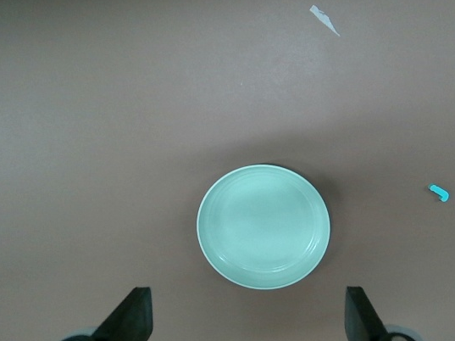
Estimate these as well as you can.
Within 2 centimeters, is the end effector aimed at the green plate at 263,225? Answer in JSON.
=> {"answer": false}
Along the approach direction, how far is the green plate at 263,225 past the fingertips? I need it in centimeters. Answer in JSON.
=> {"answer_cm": 33.4}
